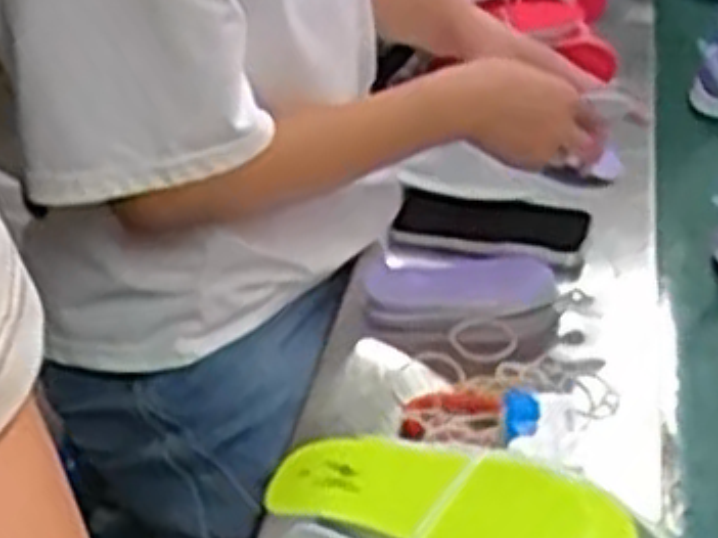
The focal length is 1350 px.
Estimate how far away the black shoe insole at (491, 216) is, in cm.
112.3
